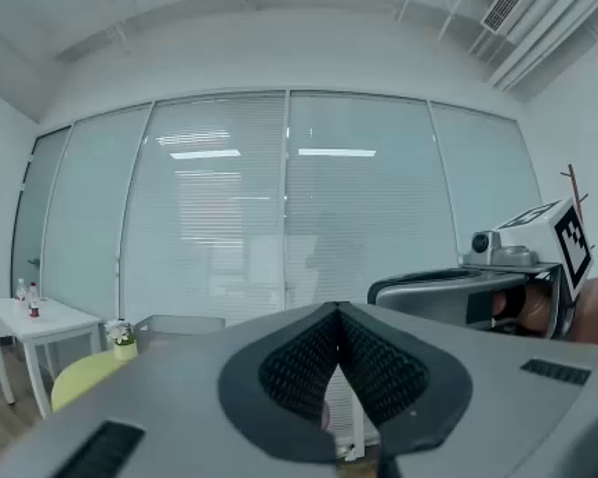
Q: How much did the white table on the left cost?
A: Can't tell from the photo
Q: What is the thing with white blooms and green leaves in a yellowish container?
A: It is a small potted flower plant, which may be artificial.
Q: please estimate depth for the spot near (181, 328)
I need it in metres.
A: about 0.93 metres
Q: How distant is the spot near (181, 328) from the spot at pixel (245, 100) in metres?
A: about 1.44 metres
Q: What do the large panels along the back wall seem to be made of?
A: Glass, with metal frames
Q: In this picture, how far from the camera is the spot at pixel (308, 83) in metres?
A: about 1.25 metres
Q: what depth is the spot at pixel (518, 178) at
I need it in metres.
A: about 1.10 metres
